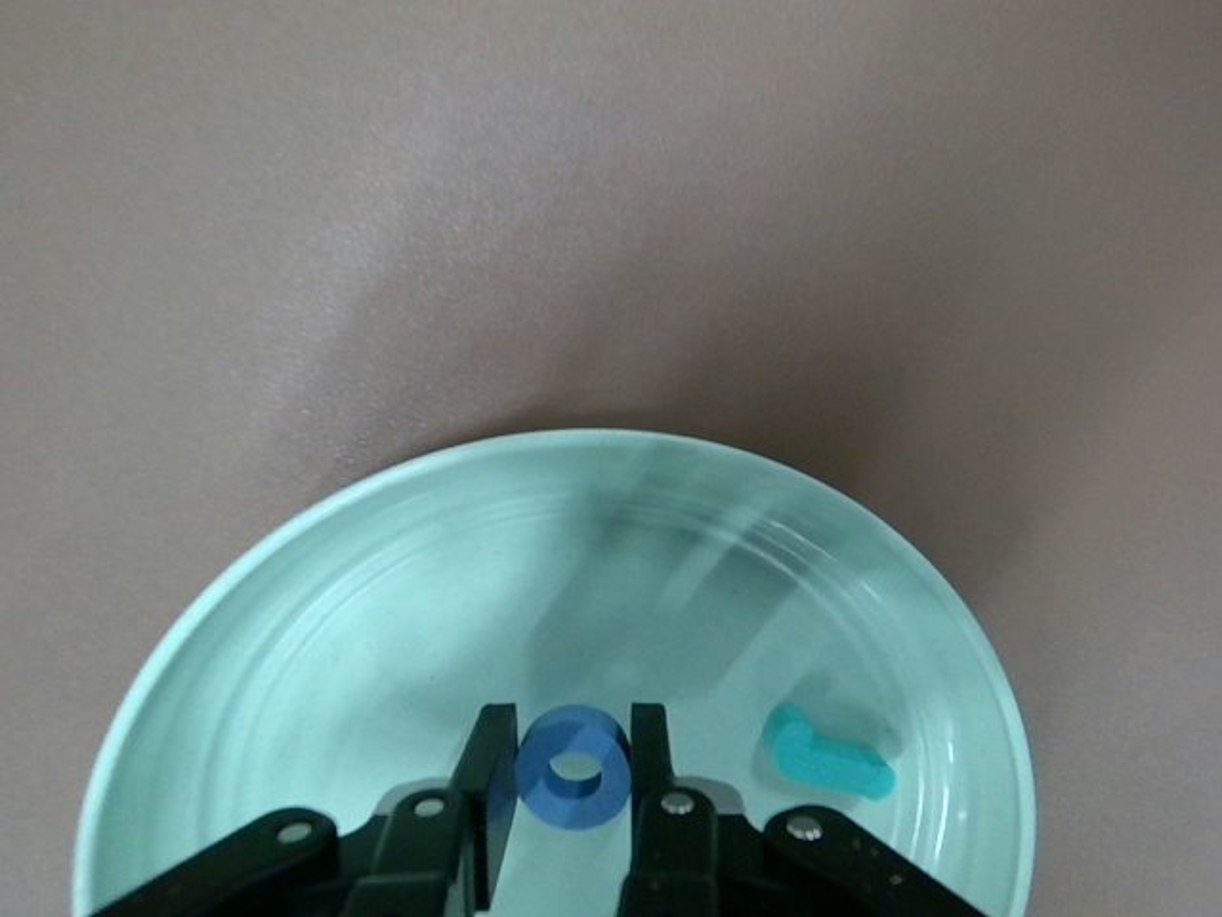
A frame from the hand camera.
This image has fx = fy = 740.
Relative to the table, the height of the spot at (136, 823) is 21 mm.
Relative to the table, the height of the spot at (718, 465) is 27 mm.
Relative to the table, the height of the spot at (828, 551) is 18 mm.
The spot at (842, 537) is 23 mm above the table.
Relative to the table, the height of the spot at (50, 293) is 0 mm.
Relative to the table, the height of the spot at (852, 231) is 0 mm.
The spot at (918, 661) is 18 mm above the table.
